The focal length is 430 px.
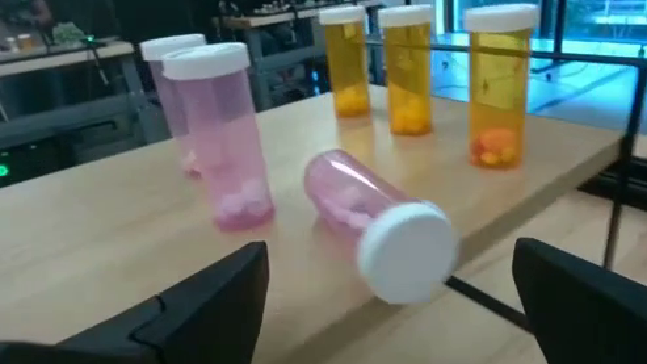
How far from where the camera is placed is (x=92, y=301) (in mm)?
130

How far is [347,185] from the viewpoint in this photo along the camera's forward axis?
0.135m

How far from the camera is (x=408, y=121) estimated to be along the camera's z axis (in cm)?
21.8

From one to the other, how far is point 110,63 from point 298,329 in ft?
9.658

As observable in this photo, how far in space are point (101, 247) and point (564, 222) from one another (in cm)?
37.6

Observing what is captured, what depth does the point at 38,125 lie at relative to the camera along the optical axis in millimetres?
2477

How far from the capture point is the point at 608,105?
103.81 inches

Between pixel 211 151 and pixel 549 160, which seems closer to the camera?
pixel 211 151

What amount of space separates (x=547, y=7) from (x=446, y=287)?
4.219 meters

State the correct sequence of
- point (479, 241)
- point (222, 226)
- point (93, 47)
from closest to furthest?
point (479, 241)
point (222, 226)
point (93, 47)

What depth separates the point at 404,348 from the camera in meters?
0.278

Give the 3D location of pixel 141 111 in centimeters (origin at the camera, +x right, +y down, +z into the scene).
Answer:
(-116.5, -45.4, 280.6)

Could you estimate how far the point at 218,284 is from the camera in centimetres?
8.0

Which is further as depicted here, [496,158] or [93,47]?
[93,47]

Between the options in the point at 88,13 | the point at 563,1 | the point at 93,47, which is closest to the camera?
the point at 93,47

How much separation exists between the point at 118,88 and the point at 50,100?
443mm

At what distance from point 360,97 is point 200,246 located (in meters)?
0.144

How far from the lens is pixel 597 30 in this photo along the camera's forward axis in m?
3.400

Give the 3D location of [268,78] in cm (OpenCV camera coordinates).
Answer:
(-42.9, -81.9, 340.6)

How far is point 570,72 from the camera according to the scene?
342.2cm

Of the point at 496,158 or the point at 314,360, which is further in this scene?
the point at 496,158

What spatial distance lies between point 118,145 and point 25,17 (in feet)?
3.024

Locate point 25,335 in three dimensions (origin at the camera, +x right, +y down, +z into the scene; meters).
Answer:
(-0.081, 0.042, 0.120)
